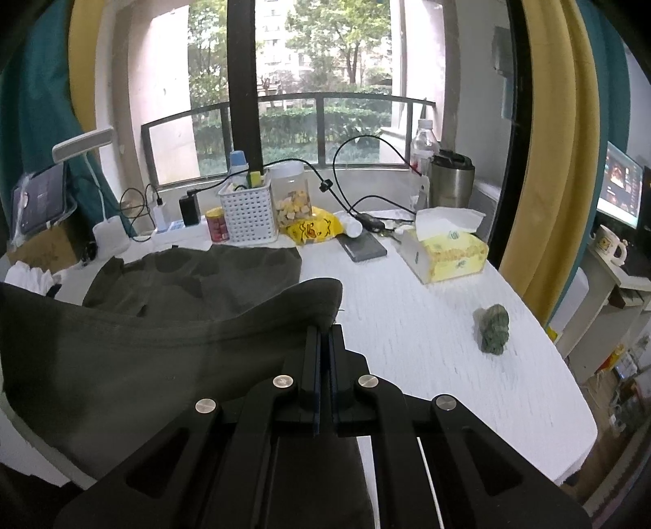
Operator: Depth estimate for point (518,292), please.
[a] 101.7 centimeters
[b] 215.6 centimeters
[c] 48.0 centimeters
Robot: [c] 48.0 centimeters
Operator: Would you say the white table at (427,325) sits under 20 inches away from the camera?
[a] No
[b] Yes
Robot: [b] Yes
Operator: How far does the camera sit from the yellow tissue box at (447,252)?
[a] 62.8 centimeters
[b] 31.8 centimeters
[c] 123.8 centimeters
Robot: [b] 31.8 centimeters
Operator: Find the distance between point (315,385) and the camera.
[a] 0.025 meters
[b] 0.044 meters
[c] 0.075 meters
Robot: [c] 0.075 meters
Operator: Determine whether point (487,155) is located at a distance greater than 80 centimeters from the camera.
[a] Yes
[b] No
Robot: [a] Yes
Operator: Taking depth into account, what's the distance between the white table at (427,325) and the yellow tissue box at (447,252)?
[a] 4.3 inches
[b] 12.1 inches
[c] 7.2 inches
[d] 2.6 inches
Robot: [a] 4.3 inches
